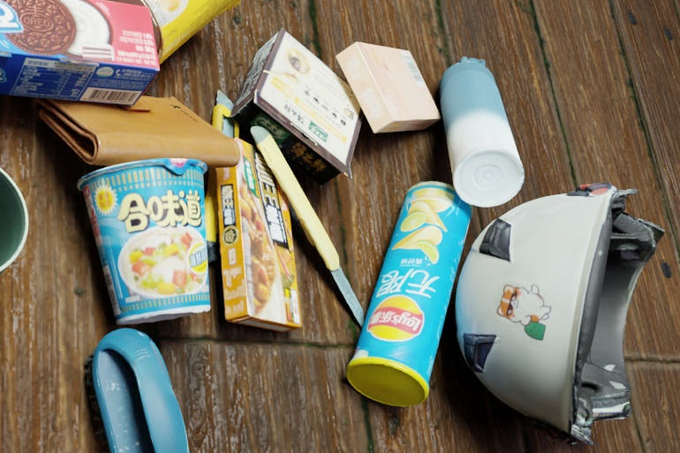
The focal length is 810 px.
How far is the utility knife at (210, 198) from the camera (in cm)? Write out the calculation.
Opposite edges: (226, 95), (213, 262)
Actual size across the line of sight ≈ 14.6 cm
Size in the image = sqrt((226 - 213)^2 + (262 - 95)^2) = 168 px
Distance from the camera = focal length * actual size / size in the image = 810 * 14.6 / 168 = 70.4 cm
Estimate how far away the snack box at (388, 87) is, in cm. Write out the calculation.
Opposite edges: (367, 43), (411, 131)
Actual size across the line of sight ≈ 9.9 cm
Size in the image = sqrt((411 - 367)^2 + (131 - 43)^2) = 98 px
Distance from the camera = focal length * actual size / size in the image = 810 * 9.9 / 98 = 81.8 cm
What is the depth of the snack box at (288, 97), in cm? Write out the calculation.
Opposite edges: (250, 68), (355, 147)
Actual size across the line of sight ≈ 12.1 cm
Size in the image = sqrt((355 - 250)^2 + (147 - 68)^2) = 131 px
Distance from the camera = focal length * actual size / size in the image = 810 * 12.1 / 131 = 74.8 cm
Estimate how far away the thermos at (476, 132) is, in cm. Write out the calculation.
Opposite edges: (453, 64), (497, 206)
Actual size across the line of sight ≈ 15.2 cm
Size in the image = sqrt((497 - 453)^2 + (206 - 64)^2) = 149 px
Distance from the camera = focal length * actual size / size in the image = 810 * 15.2 / 149 = 82.6 cm
